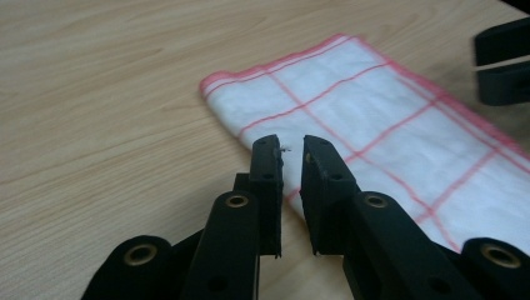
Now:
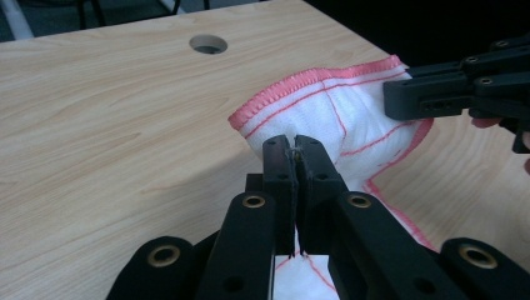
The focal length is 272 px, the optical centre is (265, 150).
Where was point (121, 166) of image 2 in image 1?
[140, 82]
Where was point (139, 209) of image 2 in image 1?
[160, 127]
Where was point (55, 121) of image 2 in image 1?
[64, 35]
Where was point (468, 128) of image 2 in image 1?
out of view
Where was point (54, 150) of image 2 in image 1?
[62, 63]
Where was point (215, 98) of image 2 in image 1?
[249, 16]
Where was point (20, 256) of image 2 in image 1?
[19, 171]
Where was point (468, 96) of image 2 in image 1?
moved
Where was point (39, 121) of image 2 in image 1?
[46, 34]
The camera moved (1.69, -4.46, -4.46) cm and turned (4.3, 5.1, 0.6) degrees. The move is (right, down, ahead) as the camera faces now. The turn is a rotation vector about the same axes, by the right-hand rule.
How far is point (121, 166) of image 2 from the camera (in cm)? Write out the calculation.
In image 1: (140, 82)
Lens distortion: small
Corrected for the turn = (140, 82) rotated by (-4.3, -5.1, -0.6) degrees = (111, 102)
Disparity in y = 102 - 166 = -64 px
Pixels from centre = 102 - 150 = -48 px
Depth = (focal length * move down - pixels from centre * move ahead) / disparity = (272 * (-4.46) - (-48) * (-4.46)) / (-64) = (-1213.12 - 214.08) / (-64) = -1427.2 / (-64) = 22.3 cm
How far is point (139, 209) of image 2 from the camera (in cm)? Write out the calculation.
In image 1: (160, 127)
Lens distortion: small
Corrected for the turn = (160, 127) rotated by (-4.3, -5.1, -0.6) degrees = (131, 148)
Disparity in y = 148 - 209 = -61 px
Pixels from centre = 148 - 150 = -2 px
Depth = (focal length * move down - pixels from centre * move ahead) / disparity = (272 * (-4.46) - (-2) * (-4.46)) / (-61) = (-1213.12 - 8.92) / (-61) = -1222.04 / (-61) = 20.0 cm
